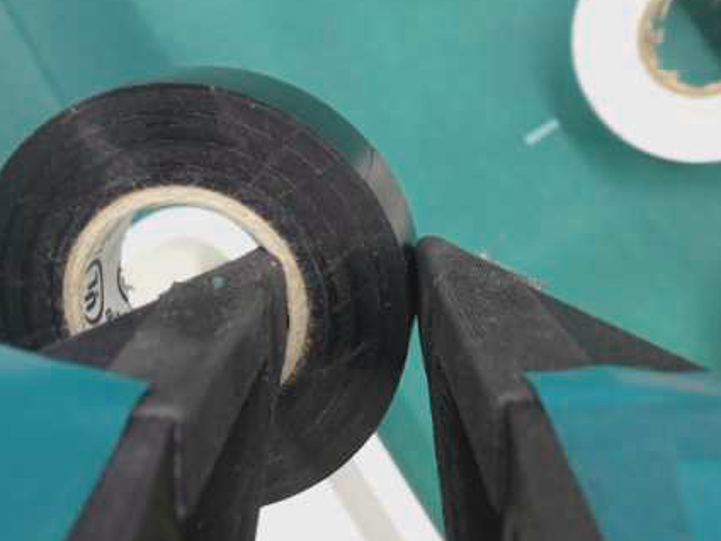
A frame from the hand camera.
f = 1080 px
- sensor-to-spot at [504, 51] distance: 35.9 cm
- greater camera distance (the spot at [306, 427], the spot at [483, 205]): the spot at [483, 205]
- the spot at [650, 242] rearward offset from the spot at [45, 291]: 19.7 cm
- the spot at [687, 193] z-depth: 35.0 cm
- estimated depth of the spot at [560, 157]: 35.9 cm
